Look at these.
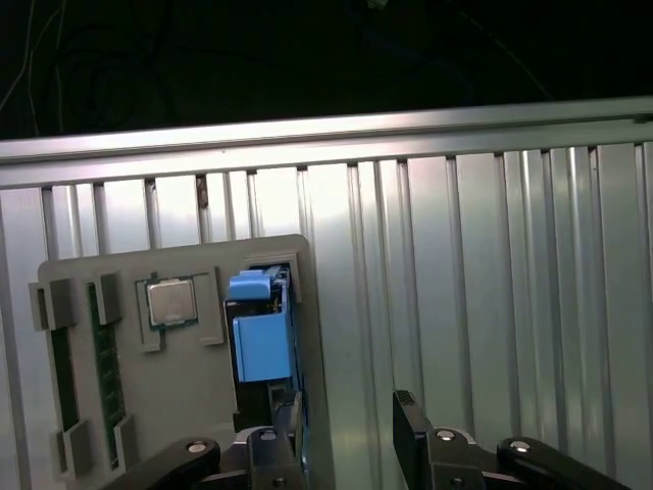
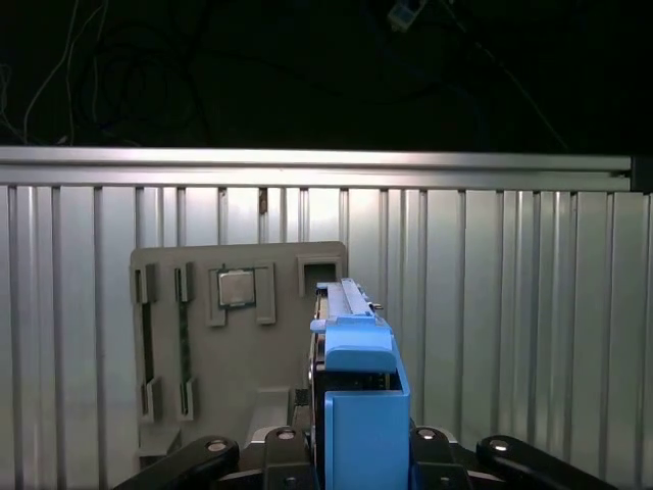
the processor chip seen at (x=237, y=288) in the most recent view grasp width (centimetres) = 3.2
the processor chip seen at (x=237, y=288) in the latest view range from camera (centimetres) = 38.1
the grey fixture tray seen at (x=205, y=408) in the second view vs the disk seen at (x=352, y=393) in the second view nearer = disk
